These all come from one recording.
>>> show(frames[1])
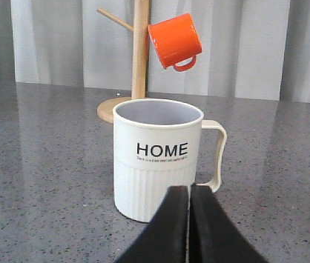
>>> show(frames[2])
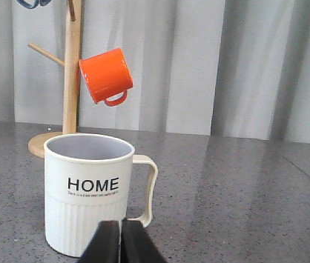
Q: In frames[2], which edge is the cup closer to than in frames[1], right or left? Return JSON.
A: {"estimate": "left"}
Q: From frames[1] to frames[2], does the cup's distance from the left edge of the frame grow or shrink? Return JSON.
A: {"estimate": "shrink"}
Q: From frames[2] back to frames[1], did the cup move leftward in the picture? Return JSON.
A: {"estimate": "no"}
